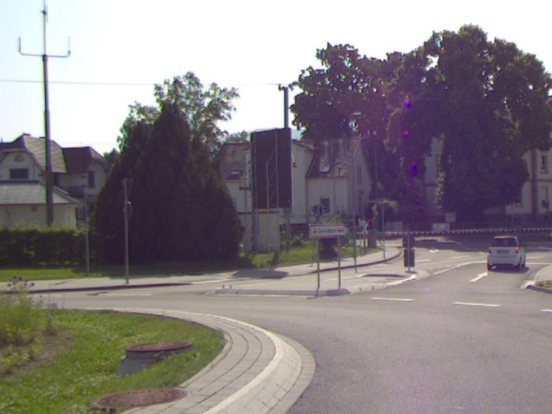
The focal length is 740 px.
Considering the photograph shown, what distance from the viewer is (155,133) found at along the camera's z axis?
128ft

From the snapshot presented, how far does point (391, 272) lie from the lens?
26.9m

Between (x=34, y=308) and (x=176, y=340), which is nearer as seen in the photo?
(x=176, y=340)

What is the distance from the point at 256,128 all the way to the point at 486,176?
97.1 feet

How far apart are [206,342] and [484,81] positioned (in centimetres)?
6045

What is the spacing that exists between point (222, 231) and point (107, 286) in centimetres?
1383

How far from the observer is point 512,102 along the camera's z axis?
65032 mm

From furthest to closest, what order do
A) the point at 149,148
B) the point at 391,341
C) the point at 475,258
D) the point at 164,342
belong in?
the point at 149,148
the point at 475,258
the point at 391,341
the point at 164,342

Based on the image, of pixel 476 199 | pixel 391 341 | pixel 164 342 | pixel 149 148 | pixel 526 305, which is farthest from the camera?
pixel 476 199

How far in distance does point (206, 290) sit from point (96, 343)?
10719mm

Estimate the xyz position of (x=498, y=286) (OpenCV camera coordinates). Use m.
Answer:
(6.06, 2.09, 19.58)

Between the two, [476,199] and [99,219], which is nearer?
[99,219]

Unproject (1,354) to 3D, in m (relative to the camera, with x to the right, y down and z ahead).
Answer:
(-2.89, 1.53, 8.69)

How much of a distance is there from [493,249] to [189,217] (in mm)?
14341

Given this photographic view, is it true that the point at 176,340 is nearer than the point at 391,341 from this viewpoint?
Yes

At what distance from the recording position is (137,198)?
3662 cm

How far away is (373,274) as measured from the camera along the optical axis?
2490cm

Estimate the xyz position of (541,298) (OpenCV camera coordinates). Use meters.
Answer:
(5.78, 1.92, 15.50)

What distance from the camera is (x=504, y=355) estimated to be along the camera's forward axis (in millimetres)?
8222

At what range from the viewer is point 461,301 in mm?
15139

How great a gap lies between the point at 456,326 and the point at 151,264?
78.9 feet

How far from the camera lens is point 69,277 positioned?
27627 millimetres

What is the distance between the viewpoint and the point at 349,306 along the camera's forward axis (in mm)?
14837
